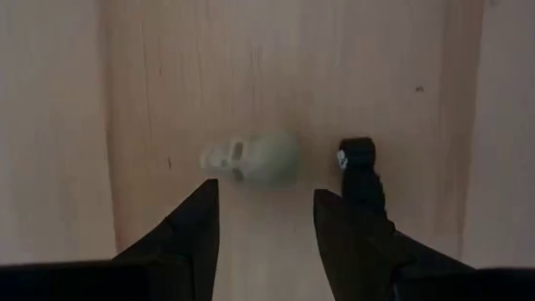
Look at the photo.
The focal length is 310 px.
Q1. will need to grip the pale skull trinket at <250, 158>, how wide is it
I need it in cm.
A1. Around 1.8 centimeters, I'd say.

Q2. How far is the pale skull trinket at <250, 158> to the black trinket at <361, 172> in cm?
A2. ~4.1 centimeters

Q3. Determine the length of the pale skull trinket at <250, 158>. I need it in cm.
A3. close to 3.8 centimeters

